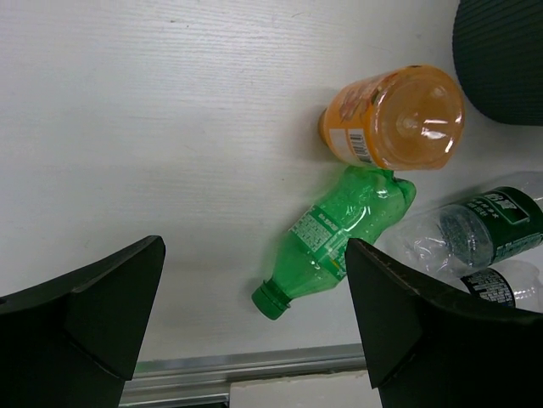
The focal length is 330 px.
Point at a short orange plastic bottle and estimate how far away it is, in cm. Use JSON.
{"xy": [399, 119], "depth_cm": 18.4}
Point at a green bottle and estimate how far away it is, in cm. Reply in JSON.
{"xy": [368, 200], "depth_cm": 26.0}
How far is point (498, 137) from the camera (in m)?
0.330
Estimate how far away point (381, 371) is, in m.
0.104
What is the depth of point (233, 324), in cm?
31.5
